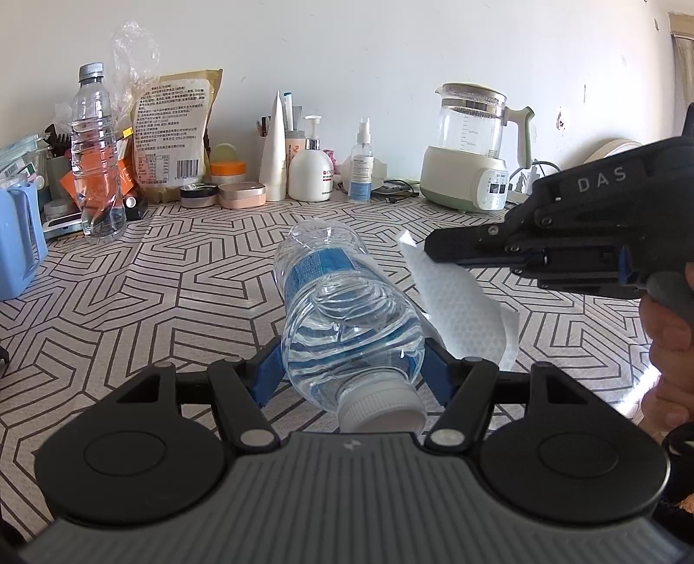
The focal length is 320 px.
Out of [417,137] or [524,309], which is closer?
[524,309]

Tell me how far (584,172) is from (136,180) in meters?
0.599

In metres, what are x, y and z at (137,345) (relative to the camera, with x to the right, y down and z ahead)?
(-0.137, 0.049, 0.171)

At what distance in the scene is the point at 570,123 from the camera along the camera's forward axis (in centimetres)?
87.2

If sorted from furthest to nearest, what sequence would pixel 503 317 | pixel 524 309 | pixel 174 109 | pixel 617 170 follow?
pixel 174 109, pixel 524 309, pixel 503 317, pixel 617 170

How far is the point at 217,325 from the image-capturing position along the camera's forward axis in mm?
206

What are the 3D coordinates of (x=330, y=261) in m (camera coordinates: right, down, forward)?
(-0.009, -0.004, 0.143)

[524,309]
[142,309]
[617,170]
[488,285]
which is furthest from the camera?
[488,285]

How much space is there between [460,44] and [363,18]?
26.4cm

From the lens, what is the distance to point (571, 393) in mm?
69

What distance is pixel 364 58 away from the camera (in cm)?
59.9

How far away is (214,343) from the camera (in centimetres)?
18.8

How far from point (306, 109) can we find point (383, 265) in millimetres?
467

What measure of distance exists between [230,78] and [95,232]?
1.397ft

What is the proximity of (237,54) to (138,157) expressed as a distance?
291 millimetres

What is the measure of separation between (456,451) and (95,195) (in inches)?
15.97

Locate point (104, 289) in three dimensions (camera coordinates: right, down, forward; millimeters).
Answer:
(-216, 16, 224)

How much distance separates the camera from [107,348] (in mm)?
162

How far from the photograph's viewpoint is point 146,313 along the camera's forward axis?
0.670 feet

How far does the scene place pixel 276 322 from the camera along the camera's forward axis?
220mm

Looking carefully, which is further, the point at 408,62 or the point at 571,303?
the point at 408,62

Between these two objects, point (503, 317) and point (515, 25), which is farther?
point (515, 25)

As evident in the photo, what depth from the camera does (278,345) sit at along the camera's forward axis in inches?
4.80
